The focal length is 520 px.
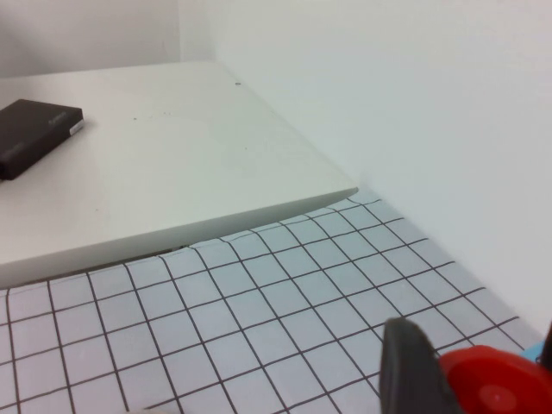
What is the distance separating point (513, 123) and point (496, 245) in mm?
125

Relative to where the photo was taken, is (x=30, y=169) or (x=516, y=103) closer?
(x=516, y=103)

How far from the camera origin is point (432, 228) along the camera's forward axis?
61.1cm

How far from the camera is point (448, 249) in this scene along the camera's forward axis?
595 mm

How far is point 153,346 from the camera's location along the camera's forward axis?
0.464 meters

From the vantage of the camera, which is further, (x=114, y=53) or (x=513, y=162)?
(x=114, y=53)

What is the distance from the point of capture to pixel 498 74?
19.27 inches

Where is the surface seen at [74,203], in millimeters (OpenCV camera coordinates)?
(-241, -14, 647)

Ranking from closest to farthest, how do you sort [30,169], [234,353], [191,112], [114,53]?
[234,353]
[30,169]
[191,112]
[114,53]

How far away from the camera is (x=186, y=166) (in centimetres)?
73.8

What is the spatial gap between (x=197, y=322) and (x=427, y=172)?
12.21 inches

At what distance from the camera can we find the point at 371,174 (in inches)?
27.33

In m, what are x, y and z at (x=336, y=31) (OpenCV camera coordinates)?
(0.088, -0.244, 0.693)

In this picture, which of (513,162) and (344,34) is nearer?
(513,162)

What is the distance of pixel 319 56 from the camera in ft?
2.429

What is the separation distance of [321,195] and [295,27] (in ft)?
0.884

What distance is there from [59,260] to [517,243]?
1.553ft

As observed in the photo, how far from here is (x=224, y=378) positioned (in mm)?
437

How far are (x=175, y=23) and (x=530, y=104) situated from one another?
2.925 feet

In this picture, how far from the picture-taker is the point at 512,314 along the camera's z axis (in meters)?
0.521

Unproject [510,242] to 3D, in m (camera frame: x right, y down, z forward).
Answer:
(0.236, 0.027, 0.515)

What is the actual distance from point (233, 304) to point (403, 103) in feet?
1.006

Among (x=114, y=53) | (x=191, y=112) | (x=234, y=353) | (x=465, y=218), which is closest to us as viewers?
(x=234, y=353)
